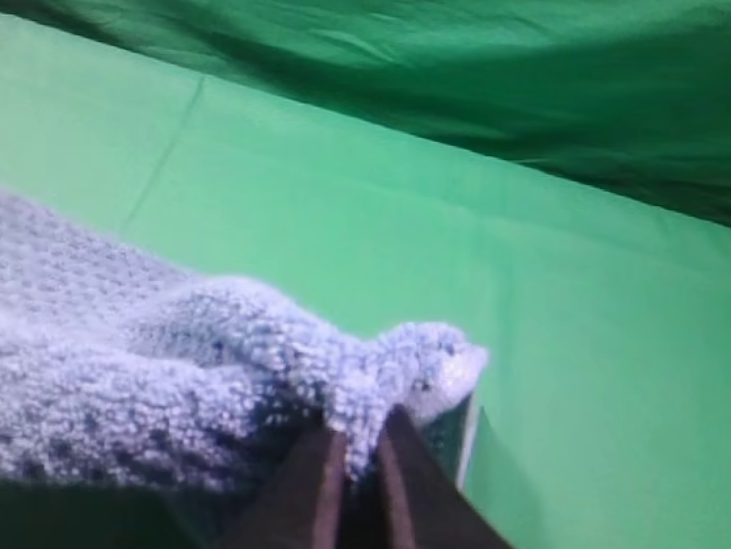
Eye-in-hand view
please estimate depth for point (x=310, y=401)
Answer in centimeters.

11.4 cm

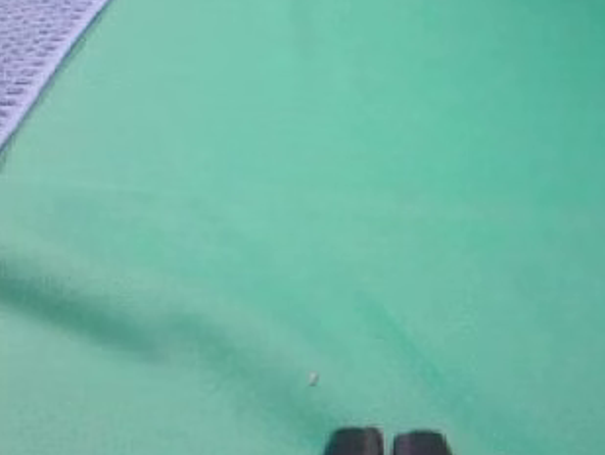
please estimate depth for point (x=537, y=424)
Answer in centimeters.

30.2 cm

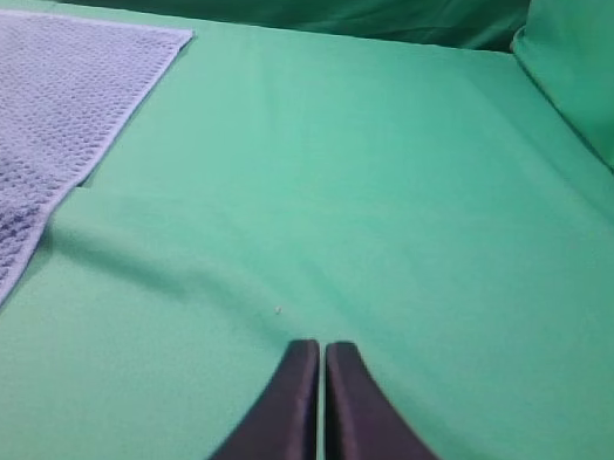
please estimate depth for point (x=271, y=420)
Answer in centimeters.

8.7 cm

